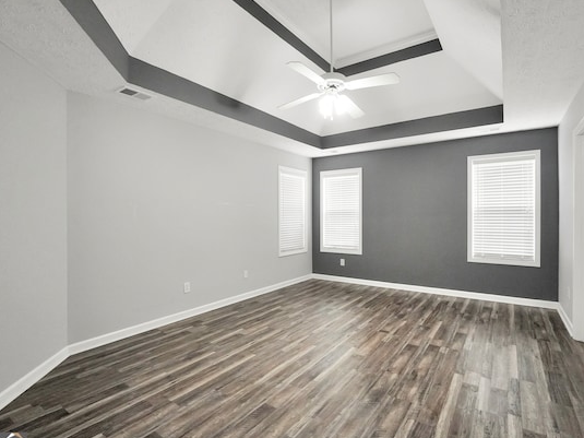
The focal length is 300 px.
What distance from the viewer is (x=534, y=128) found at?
424cm

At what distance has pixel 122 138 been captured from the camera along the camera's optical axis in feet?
11.5

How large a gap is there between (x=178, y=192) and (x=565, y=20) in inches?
158

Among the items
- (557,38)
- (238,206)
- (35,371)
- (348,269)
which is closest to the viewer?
(557,38)

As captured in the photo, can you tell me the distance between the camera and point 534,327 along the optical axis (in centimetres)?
353

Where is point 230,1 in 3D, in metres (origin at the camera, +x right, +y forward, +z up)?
(-0.58, 3.00, 2.10)

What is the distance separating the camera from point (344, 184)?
625 cm

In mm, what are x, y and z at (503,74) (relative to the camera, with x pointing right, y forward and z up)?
(1937, 2687, 1314)

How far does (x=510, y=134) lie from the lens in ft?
14.7

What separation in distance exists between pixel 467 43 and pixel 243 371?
3.83m

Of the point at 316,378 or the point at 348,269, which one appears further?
the point at 348,269

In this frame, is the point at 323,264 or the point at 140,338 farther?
the point at 323,264

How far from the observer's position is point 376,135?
5214 mm

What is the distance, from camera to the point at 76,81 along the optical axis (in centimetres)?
289

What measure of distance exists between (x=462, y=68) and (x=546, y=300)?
349cm

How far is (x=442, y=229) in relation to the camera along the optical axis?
505 centimetres

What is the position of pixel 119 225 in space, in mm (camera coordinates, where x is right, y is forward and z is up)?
(-1907, 3476, -75)

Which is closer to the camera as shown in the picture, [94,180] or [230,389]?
[230,389]

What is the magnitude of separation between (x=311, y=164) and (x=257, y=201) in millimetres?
1930

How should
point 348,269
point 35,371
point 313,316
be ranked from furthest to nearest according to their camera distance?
point 348,269 → point 313,316 → point 35,371

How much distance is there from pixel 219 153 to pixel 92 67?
208cm

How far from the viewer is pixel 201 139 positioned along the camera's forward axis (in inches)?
170

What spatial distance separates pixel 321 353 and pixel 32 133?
3205 mm
